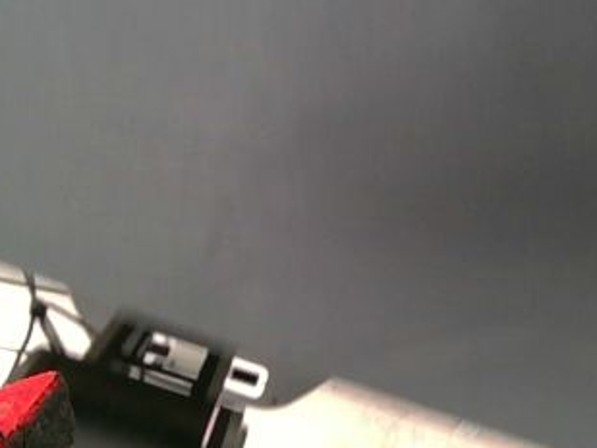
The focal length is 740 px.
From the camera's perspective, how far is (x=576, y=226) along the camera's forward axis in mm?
221

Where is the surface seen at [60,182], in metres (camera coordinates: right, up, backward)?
(-0.075, 0.013, -0.244)

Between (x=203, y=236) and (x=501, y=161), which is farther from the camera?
(x=203, y=236)

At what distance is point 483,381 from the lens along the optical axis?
0.258 m

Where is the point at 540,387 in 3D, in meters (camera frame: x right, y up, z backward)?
(0.085, -0.057, -0.255)

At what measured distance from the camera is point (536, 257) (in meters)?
0.229

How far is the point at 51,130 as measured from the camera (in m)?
0.235

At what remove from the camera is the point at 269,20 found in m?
0.207

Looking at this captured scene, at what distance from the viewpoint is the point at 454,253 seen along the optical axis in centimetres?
23.4

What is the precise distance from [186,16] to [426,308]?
0.119m

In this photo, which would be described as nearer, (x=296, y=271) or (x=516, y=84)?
(x=516, y=84)

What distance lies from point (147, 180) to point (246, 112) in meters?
0.041

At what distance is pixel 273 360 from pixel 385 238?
6.5 cm

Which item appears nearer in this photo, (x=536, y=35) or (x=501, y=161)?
(x=536, y=35)

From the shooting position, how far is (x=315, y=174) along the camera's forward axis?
230mm

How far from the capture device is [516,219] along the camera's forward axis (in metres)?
0.224

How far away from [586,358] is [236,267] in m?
0.122

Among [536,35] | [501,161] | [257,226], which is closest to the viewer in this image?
[536,35]

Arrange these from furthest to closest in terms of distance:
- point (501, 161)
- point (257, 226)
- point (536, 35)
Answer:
point (257, 226) → point (501, 161) → point (536, 35)

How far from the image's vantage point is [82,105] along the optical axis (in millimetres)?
230

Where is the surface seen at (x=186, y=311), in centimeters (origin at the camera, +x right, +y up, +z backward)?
(-3.8, -3.0, -26.2)

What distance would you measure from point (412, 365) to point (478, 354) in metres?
0.023
